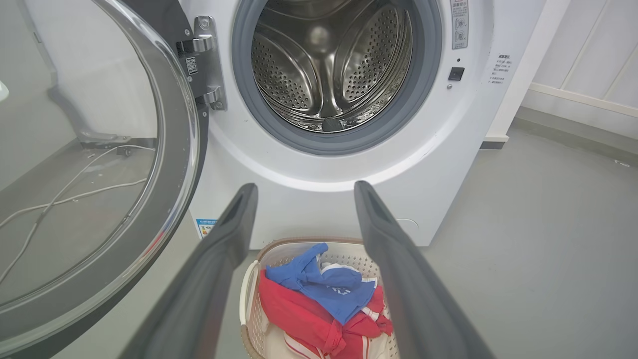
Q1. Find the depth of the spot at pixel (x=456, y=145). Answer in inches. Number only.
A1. 18.8

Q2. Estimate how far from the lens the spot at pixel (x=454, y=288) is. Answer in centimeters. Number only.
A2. 59.9

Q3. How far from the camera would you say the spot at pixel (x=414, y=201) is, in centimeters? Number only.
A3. 56.2

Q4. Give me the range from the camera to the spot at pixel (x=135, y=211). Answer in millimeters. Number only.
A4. 300

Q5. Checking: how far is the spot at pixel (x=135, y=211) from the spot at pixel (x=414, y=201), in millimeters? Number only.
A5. 521

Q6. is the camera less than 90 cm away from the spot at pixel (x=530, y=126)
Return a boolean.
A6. False

